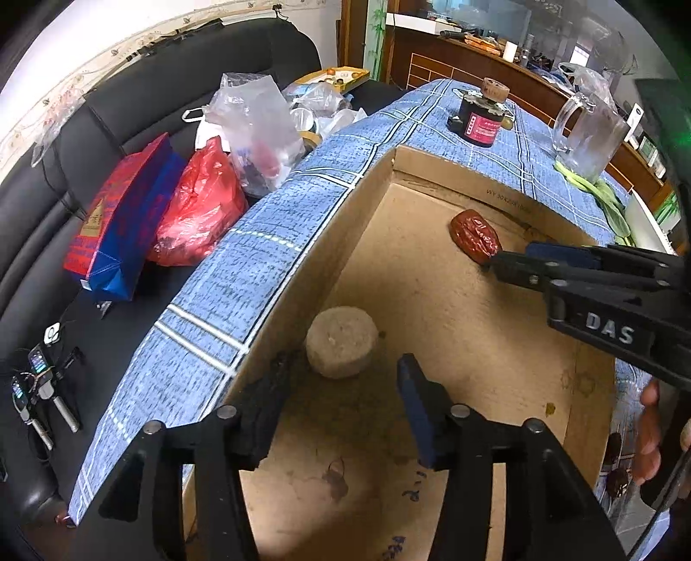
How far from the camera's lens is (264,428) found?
0.256 ft

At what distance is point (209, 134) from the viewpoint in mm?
544

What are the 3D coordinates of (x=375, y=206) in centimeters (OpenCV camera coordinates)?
(2.3, -6.2, 18.8)

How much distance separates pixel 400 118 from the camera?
25.9cm

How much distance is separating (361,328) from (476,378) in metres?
0.08

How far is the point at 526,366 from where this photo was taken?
13.7cm

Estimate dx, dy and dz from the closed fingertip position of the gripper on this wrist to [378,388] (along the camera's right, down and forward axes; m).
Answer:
(0.018, 0.016, 0.001)

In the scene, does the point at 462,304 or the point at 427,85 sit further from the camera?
the point at 427,85

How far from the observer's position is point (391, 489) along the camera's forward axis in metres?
0.10

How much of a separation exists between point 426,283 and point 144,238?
0.51 meters

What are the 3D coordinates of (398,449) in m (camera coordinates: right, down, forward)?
(0.028, 0.080, 0.115)

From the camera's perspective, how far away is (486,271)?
0.17 metres

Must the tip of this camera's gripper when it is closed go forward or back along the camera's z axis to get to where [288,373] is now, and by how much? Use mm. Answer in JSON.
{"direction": "back", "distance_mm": 20}

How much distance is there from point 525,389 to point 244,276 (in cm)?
18.8

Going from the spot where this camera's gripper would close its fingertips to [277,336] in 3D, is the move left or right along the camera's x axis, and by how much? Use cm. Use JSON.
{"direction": "left", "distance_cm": 3.1}

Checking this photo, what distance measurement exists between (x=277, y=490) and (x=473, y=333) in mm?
142

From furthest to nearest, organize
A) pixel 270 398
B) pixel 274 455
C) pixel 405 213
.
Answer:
1. pixel 405 213
2. pixel 274 455
3. pixel 270 398

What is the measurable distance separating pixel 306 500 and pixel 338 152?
0.839 ft

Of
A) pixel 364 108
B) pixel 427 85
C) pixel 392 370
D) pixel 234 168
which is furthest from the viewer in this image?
pixel 364 108

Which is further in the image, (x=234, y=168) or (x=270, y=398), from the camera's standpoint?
(x=234, y=168)

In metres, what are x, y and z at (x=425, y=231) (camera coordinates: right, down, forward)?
(0.059, -0.043, 0.185)

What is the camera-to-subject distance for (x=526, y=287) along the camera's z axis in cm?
12.2

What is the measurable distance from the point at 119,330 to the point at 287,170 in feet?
1.71

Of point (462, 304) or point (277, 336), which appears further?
point (462, 304)

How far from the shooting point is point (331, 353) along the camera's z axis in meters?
0.11

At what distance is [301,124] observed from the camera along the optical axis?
0.66 metres

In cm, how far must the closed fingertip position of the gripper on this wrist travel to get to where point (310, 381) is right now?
2.1
